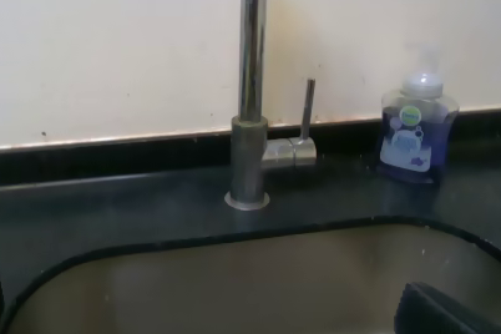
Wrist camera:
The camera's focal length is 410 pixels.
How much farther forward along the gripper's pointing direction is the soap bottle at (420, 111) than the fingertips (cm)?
Looks like 35 centimetres.
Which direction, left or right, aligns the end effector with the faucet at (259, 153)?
From what I can see, right.
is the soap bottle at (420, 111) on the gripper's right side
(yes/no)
Yes
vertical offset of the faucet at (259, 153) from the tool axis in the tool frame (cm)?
It's 12 centimetres down.
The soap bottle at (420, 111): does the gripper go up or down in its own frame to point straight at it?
Shift down.
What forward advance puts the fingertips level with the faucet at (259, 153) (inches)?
Around 11 inches to go.
